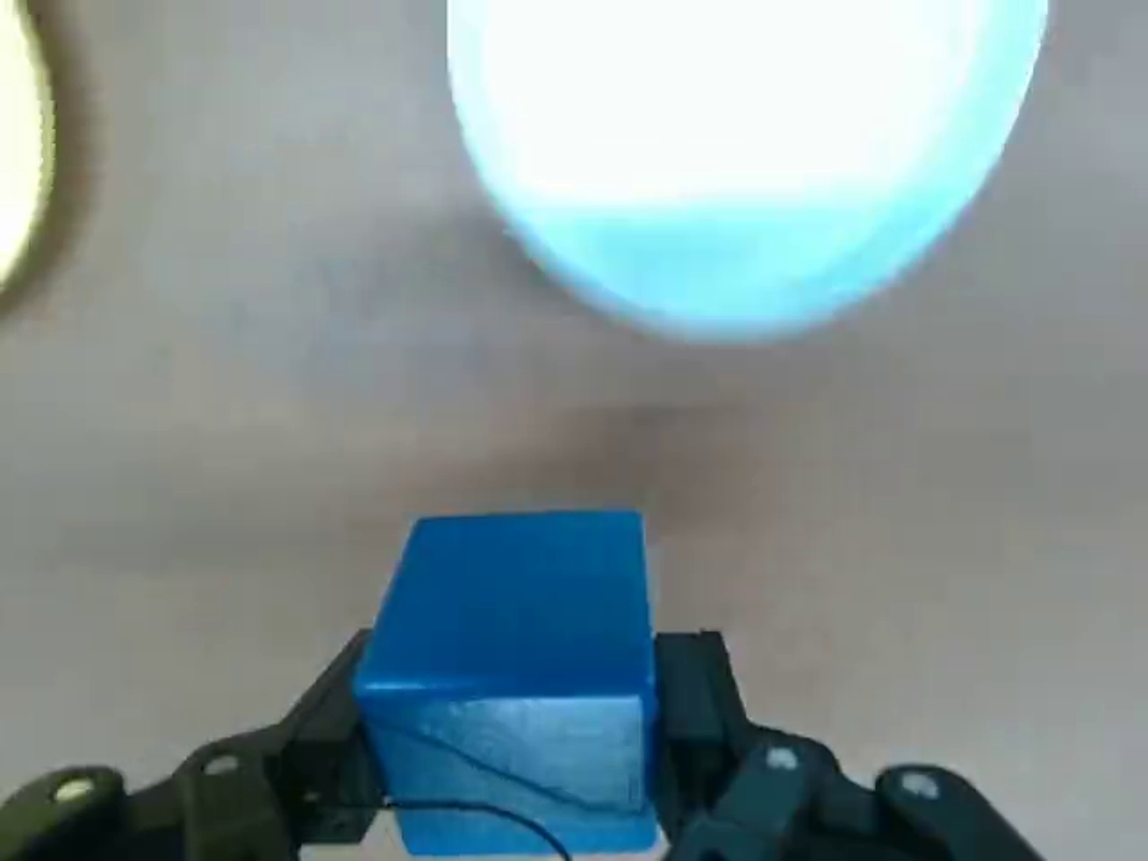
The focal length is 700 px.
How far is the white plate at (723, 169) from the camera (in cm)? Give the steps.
True size ≈ 17.6 cm
Opposite edges: (478, 169), (991, 169)
Apparent size = 991 − 478 = 513 px
Depth = focal length × true size / apparent size = 700 × 17.6 / 513 = 24.0 cm
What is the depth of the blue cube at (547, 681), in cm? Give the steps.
True size ≈ 4.7 cm
Opposite edges: (356, 681), (653, 681)
Apparent size = 653 − 356 = 297 px
Depth = focal length × true size / apparent size = 700 × 4.7 / 297 = 11.1 cm
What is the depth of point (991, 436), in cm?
29.0
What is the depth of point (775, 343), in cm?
27.3
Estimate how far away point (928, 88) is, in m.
0.239
